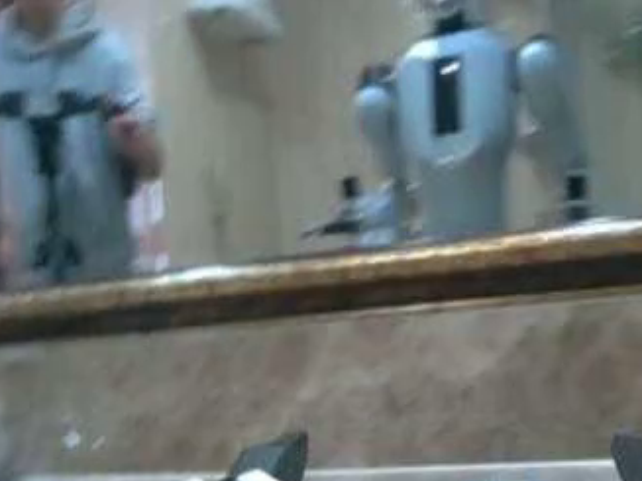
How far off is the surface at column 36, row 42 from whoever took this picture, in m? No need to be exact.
About 1.80 m.
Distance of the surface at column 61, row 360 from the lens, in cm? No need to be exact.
About 83 cm.
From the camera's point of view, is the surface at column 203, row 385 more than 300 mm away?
Yep.
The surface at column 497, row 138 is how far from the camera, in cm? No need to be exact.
About 144 cm.
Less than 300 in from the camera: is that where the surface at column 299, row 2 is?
Yep.
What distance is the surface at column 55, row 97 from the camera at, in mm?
About 1792 mm.
